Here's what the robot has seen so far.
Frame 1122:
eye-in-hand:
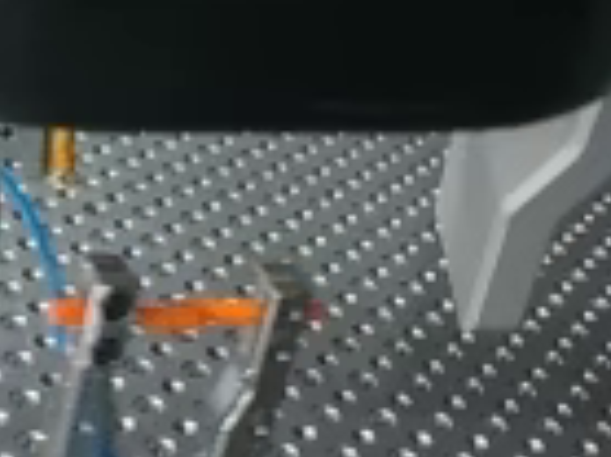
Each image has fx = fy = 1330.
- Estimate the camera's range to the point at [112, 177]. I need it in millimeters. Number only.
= 539
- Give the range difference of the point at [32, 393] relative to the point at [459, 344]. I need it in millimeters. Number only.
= -92
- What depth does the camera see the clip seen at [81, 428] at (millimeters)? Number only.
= 177
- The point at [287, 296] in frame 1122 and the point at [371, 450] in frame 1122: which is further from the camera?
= point at [371, 450] in frame 1122
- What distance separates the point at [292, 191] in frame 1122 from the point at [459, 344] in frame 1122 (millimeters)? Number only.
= 112
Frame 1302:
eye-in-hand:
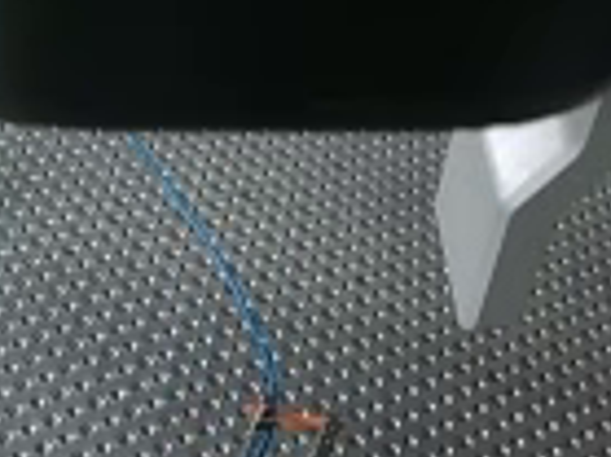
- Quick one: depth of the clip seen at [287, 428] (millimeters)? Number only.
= 511
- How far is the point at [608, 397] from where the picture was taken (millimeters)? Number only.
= 810
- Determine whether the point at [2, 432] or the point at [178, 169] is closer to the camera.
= point at [2, 432]
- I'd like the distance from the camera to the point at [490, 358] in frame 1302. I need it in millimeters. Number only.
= 812
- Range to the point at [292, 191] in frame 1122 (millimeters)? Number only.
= 573
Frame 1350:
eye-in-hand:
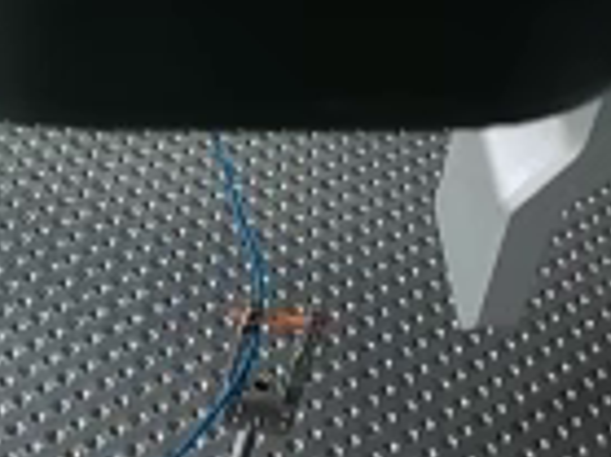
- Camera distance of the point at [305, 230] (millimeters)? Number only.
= 811
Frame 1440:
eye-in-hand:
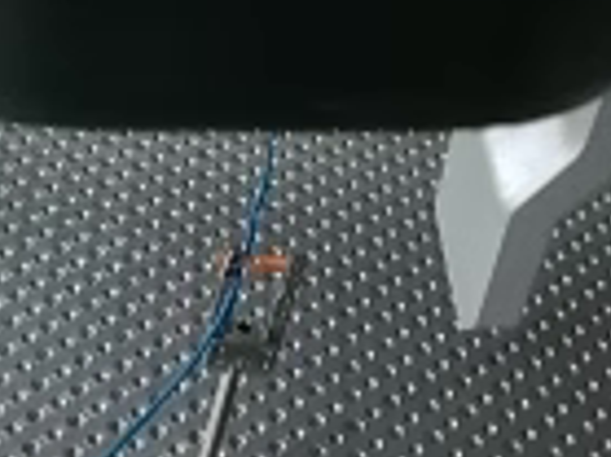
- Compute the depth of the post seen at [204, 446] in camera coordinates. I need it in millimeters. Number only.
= 592
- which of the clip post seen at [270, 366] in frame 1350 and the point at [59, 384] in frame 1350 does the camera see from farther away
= point at [59, 384] in frame 1350
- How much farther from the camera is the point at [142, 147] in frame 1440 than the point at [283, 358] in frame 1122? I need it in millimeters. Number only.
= 629
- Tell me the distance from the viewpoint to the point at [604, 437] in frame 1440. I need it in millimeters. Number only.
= 715
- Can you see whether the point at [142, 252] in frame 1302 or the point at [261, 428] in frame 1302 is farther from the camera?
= point at [142, 252] in frame 1302
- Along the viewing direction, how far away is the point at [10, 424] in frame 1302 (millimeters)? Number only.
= 673
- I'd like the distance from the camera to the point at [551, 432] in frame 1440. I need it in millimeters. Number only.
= 708
